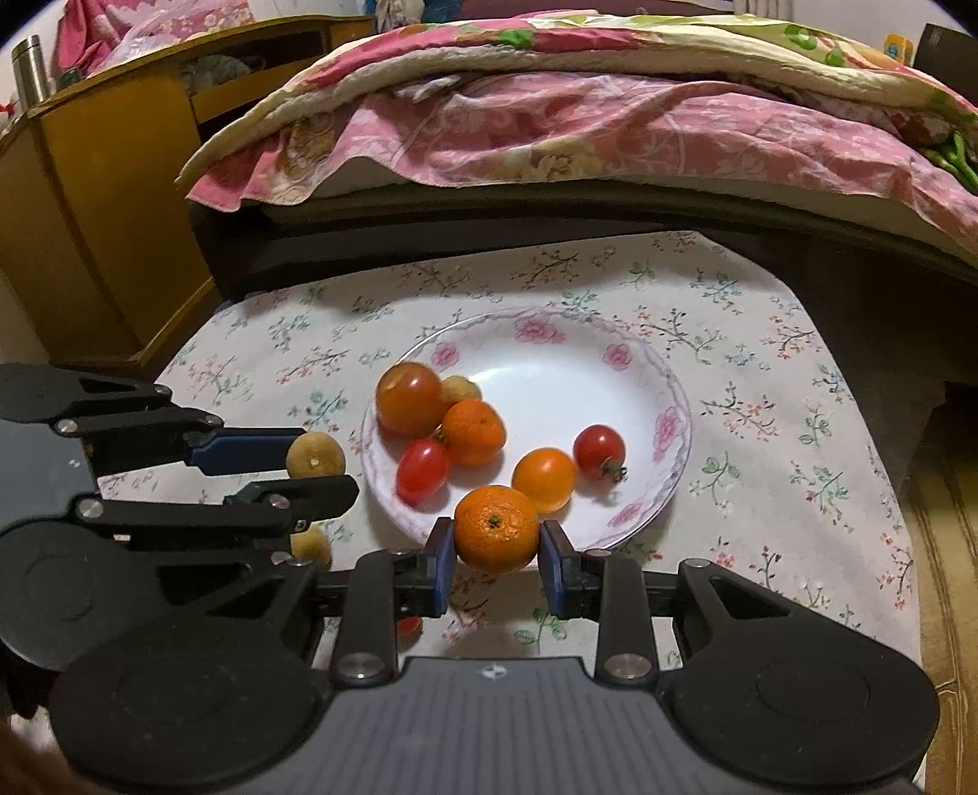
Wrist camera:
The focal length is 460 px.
Estimate the red tomato at (x=599, y=448)'s real width, not how big it looks in the image.
=> That'd be about 1.1 in.
Could you work out the distance between the rose-patterned plate at (x=555, y=373) and the flowered cloth at (x=786, y=495)?
=> Just about 6.6 in.
Range to the rose-patterned plate?
=> It's 11.7 in away.
